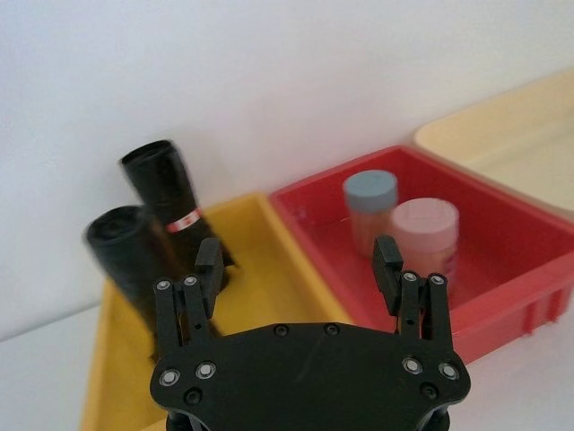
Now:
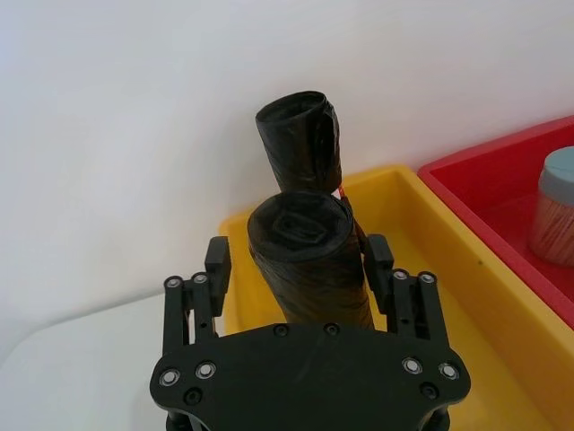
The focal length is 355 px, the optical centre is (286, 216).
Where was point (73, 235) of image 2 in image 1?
out of view
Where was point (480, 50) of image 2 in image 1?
[300, 107]
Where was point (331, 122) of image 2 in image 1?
[172, 161]
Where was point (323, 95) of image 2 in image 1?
[169, 143]
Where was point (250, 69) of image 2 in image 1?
[120, 124]
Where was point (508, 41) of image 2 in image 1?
[320, 101]
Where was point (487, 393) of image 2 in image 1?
hidden
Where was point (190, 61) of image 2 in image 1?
[69, 119]
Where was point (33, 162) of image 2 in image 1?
out of view
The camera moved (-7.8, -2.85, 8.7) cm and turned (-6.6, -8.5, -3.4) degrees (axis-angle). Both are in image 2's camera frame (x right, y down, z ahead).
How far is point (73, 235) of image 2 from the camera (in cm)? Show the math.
Same point in image 1: out of view, so can't triangulate
Depth ≈ 33.0 cm
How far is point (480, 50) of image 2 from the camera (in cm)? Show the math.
Same point in image 1: (300, 107)
Lens distortion: small
With the camera's turn undone = (300, 107) rotated by (6.6, 8.5, 3.4) degrees = (363, 60)
Shift in x = 363 − 480 = -117 px
Pixels from centre = 363 − 286 = 77 px
Depth = (focal length × move right − pixels from centre × move ahead) ÷ shift = (355 × (-7.8) − 77 × 8.7) ÷ (-117) = (-2769 − 669.9) ÷ (-117) = -3438.9 ÷ (-117) = 29.4 cm
